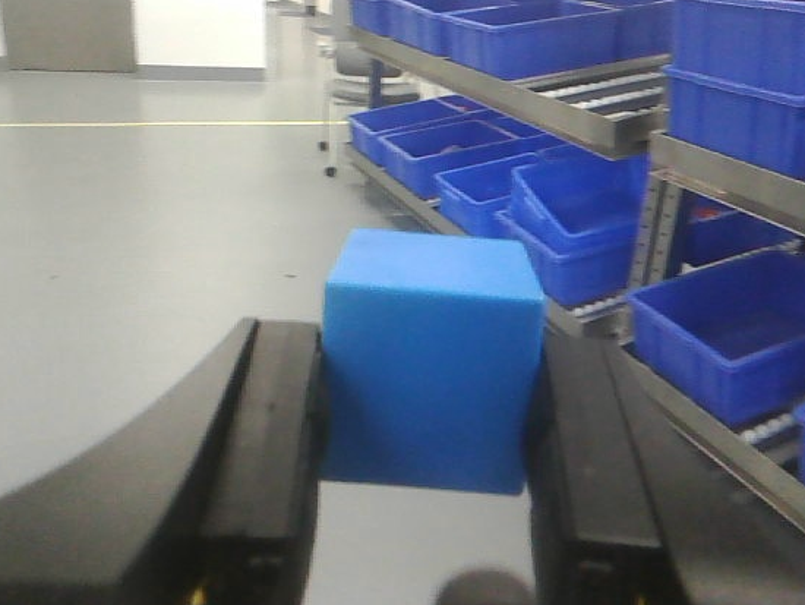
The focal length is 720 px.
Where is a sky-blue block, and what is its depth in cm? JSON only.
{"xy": [429, 353], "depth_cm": 10.6}
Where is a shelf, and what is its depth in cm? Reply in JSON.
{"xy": [575, 112], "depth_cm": 177.4}
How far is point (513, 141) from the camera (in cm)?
265.0
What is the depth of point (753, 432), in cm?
147.0
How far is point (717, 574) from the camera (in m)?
0.07
